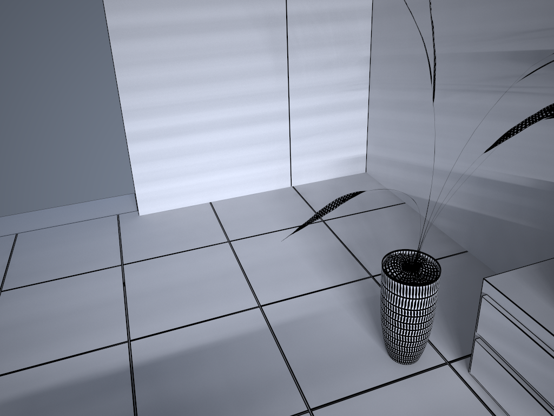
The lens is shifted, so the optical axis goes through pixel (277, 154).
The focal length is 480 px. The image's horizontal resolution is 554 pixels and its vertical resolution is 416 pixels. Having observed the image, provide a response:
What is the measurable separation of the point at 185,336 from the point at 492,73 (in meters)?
1.85

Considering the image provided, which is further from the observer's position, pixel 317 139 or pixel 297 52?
pixel 317 139

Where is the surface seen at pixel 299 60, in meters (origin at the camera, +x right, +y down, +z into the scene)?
(0.15, -0.62, 3.11)

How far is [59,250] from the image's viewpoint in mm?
2775

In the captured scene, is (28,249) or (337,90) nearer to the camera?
(28,249)

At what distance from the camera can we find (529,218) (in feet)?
7.11

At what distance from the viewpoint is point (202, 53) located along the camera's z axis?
9.45 ft

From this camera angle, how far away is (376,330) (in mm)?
2101

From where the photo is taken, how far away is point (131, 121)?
2883 millimetres

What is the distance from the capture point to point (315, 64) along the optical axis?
3157mm

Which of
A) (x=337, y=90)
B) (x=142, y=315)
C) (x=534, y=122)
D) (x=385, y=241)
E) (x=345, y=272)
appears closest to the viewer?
(x=534, y=122)

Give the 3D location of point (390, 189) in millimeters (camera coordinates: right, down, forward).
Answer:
(788, 242, 3301)

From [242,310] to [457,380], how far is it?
3.16 feet

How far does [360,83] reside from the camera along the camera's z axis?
3317 millimetres

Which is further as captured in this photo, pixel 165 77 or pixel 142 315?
pixel 165 77

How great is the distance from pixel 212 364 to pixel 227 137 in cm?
153

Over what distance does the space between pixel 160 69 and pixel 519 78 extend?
75.4 inches

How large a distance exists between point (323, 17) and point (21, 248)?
2313 millimetres

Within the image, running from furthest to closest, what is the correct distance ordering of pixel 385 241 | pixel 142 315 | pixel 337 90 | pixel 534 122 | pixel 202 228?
pixel 337 90 → pixel 202 228 → pixel 385 241 → pixel 142 315 → pixel 534 122

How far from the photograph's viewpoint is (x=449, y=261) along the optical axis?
254 cm

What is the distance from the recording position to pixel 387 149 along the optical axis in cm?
326

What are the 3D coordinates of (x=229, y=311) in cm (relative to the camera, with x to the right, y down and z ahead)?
(-22, 74, 225)

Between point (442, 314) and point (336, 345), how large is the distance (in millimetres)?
532
